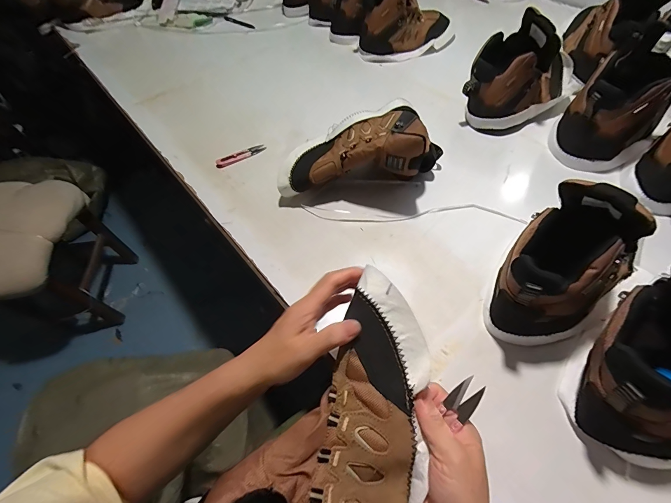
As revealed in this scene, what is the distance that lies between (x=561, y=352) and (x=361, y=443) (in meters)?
0.30

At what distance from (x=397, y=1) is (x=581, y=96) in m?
0.46

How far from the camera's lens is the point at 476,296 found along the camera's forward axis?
1.465ft

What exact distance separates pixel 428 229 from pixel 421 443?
339 millimetres

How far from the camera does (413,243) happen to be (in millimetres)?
508

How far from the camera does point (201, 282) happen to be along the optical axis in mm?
1382

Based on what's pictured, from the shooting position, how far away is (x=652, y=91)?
475mm

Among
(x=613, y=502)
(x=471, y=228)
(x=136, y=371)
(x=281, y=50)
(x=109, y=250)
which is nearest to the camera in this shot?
(x=613, y=502)

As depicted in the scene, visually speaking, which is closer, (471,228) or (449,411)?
(449,411)

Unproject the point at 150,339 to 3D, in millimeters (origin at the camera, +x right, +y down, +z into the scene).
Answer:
(-760, 362, 1291)

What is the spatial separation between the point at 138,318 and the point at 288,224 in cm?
110.5

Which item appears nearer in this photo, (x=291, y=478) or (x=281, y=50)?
(x=291, y=478)

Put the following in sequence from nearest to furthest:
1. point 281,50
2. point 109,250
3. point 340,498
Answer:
1. point 340,498
2. point 281,50
3. point 109,250

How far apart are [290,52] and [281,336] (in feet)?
2.94

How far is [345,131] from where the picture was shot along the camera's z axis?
530mm

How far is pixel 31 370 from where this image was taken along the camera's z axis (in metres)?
1.22

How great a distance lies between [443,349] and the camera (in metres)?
0.40

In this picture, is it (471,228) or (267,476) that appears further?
(471,228)

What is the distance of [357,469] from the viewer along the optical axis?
0.25m

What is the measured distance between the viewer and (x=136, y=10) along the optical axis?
3.496 feet

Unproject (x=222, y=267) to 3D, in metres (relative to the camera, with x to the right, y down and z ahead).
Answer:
(-0.499, 0.071, 1.388)

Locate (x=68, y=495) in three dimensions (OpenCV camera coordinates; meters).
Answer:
(-0.217, 0.199, 0.256)

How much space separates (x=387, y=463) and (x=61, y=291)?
4.149 ft
